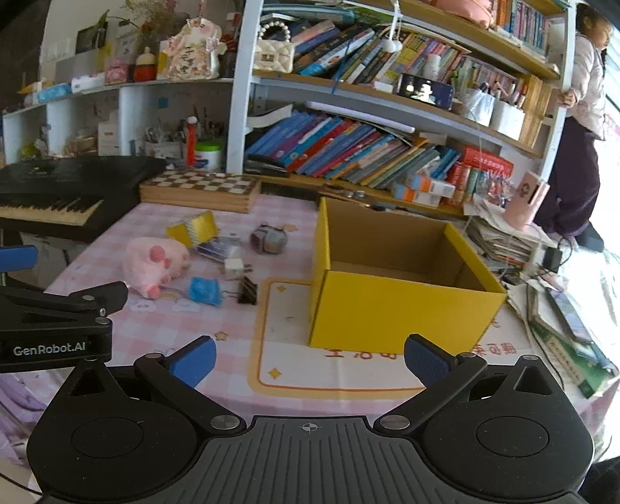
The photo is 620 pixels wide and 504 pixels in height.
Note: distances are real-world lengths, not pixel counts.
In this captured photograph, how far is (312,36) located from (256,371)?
771 mm

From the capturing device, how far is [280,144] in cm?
77.0

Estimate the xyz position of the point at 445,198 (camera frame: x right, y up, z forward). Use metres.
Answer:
(0.417, 0.215, 0.814)

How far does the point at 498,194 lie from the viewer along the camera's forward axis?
76.6 centimetres

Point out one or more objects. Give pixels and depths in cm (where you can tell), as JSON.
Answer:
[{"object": "yellow tape box", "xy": [193, 229], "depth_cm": 43.5}, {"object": "person", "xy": [581, 116]}, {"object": "white charger plug", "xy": [233, 266], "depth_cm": 42.4}, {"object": "black keyboard piano", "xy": [50, 194]}, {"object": "grey round toy", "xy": [268, 239], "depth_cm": 49.3}, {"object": "black binder clip", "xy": [247, 291], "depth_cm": 40.4}]

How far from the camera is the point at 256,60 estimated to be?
578mm

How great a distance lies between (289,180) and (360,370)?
0.580 meters

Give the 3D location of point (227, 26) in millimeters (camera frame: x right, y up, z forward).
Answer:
(-238, 686, 581)

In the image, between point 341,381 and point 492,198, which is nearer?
point 341,381

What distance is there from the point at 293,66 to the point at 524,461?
830mm

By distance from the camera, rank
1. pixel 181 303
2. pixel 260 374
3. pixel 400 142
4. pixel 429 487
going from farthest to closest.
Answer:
pixel 400 142
pixel 181 303
pixel 260 374
pixel 429 487

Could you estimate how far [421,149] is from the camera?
2.496 ft

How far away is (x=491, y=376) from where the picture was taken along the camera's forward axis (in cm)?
7.1

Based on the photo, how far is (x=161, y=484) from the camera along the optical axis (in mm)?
35

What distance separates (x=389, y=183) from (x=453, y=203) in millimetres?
218

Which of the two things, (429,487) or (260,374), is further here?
(260,374)

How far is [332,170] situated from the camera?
2.652 ft

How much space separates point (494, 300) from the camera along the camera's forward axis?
0.308 meters
